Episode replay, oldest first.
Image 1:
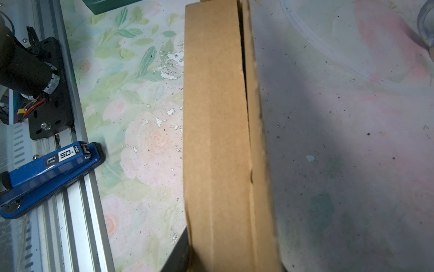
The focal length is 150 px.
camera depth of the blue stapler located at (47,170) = 20 cm
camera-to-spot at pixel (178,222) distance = 21 cm
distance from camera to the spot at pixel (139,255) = 21 cm
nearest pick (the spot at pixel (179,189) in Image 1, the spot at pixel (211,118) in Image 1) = the spot at pixel (211,118) in Image 1
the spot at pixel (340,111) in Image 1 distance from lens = 23 cm
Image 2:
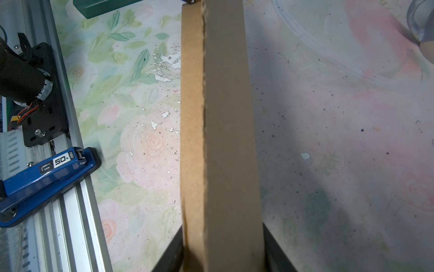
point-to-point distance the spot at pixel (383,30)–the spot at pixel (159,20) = 40 cm
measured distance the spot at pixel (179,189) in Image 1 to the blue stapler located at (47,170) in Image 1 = 18 cm
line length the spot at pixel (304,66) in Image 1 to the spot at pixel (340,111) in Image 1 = 9 cm
